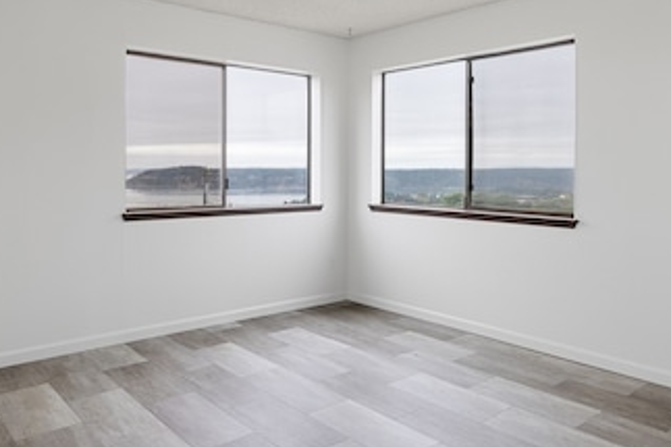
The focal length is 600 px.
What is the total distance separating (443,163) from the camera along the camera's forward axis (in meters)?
4.96

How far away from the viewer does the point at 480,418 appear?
10.3 feet

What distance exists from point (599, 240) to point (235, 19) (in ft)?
10.4

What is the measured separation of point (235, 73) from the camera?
4.95 m

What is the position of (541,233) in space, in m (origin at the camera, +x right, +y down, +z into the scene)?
(1.40, 0.06, 4.16)

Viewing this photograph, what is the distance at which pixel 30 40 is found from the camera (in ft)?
12.1

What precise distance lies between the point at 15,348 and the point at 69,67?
6.04 ft

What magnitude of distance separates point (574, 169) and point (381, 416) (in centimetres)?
209

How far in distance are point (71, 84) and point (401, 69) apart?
8.93 ft

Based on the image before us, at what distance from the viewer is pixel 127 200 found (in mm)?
4282

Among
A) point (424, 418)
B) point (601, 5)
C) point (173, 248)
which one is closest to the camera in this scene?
point (424, 418)

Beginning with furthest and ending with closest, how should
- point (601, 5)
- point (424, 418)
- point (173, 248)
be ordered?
point (173, 248) → point (601, 5) → point (424, 418)

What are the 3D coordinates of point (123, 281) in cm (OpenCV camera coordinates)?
(-151, 40, 427)

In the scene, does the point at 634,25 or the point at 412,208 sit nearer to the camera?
the point at 634,25

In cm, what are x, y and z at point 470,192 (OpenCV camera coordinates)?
(106, -26, 476)

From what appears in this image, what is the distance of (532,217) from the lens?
13.8 feet

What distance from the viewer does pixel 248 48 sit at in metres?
4.82

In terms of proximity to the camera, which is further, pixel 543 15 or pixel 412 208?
pixel 412 208

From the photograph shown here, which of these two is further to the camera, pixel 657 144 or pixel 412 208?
pixel 412 208

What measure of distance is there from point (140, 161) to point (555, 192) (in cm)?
303

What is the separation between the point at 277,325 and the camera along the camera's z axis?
15.8 ft

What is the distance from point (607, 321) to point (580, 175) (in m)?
0.93

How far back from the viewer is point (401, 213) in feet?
16.9
